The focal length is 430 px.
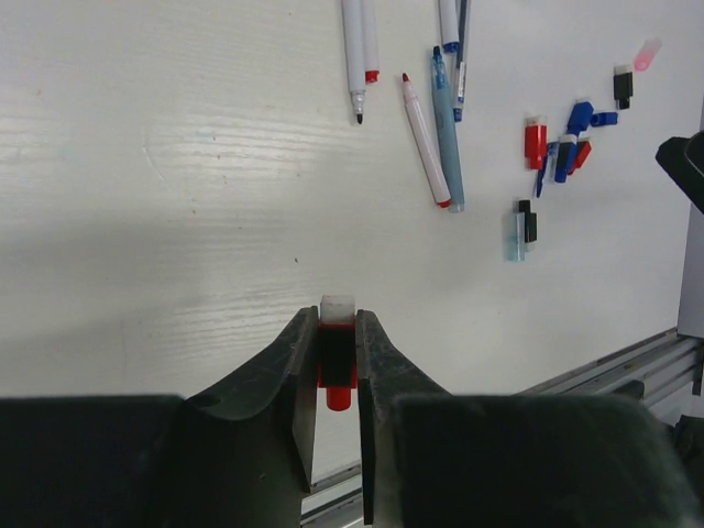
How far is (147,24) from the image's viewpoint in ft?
0.584

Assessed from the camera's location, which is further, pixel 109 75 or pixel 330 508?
pixel 330 508

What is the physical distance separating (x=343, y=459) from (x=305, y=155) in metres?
0.186

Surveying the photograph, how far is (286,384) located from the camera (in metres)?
0.083

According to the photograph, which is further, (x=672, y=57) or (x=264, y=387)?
(x=672, y=57)

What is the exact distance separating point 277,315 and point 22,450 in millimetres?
201

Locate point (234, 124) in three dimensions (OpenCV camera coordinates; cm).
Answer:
(-5.7, -6.9, 20.4)

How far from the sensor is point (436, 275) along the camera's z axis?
0.299 metres

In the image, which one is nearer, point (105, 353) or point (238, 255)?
point (105, 353)

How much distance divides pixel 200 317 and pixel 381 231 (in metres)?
0.117

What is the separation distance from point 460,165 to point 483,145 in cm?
2.8

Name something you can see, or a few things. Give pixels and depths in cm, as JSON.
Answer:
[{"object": "table", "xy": [165, 166], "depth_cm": 18.9}, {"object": "light blue pen", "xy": [447, 132], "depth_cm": 27.7}, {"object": "short red cap", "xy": [339, 392], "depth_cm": 14.5}]

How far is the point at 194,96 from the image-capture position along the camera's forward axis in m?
0.192

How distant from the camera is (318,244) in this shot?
240 mm

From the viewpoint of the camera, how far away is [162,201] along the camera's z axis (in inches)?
7.48

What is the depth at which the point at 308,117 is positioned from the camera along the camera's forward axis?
0.227 metres

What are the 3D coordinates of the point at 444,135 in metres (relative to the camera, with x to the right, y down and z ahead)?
(0.058, -0.087, 0.277)

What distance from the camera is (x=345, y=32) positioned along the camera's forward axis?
0.231 m
